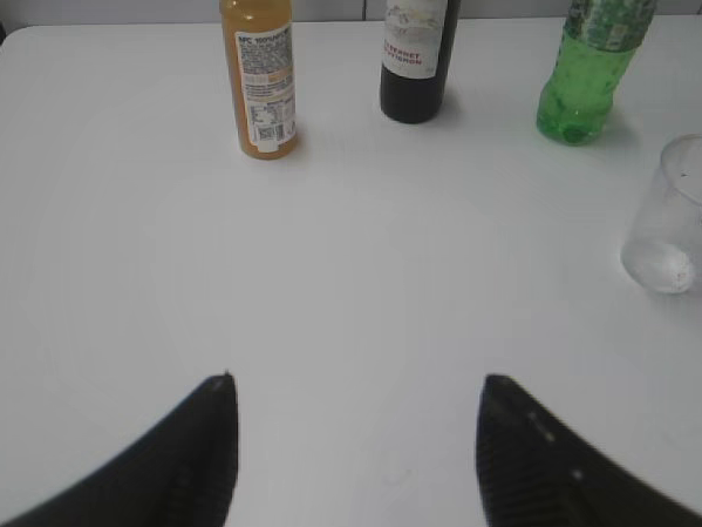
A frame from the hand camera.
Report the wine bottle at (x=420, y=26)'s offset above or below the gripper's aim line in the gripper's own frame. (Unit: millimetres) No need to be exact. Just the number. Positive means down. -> -89
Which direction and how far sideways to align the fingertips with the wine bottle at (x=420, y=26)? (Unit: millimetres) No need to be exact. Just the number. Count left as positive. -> -54
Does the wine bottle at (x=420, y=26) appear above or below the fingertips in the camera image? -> above
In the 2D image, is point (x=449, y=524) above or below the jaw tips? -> below
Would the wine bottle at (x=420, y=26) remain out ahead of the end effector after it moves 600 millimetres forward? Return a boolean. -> false
